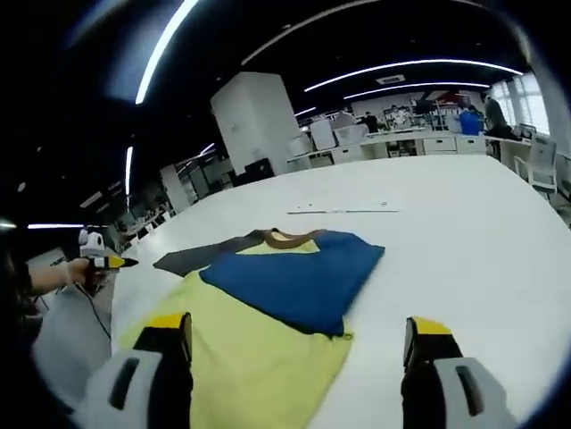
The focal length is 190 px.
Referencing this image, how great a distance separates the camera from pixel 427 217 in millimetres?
276

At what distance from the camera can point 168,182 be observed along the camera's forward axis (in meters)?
4.898

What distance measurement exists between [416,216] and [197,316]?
0.399 m

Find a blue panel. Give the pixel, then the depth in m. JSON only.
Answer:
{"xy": [300, 277], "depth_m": 0.245}

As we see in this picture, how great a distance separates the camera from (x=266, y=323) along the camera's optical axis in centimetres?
19.4

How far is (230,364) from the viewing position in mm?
151

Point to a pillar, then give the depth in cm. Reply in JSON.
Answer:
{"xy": [259, 126], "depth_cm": 247.5}

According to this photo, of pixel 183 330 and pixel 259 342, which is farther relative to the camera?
pixel 259 342

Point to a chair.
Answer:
(540, 170)

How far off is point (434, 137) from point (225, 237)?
7.082ft

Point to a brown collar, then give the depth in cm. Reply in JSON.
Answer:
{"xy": [290, 237], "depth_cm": 36.3}

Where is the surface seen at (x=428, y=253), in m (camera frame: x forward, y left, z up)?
(0.204, -0.177, -0.032)

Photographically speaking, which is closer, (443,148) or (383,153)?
(443,148)

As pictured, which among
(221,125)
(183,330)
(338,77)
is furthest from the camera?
(338,77)

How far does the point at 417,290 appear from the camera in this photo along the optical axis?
0.166m

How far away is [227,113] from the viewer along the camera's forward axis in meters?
2.604

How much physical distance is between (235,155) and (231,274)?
10.253 feet

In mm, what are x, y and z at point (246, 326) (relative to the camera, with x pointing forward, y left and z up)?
(197, 58, -116)

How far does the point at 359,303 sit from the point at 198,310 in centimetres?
23.0

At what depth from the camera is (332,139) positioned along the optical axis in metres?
2.189

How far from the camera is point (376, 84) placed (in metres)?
4.158
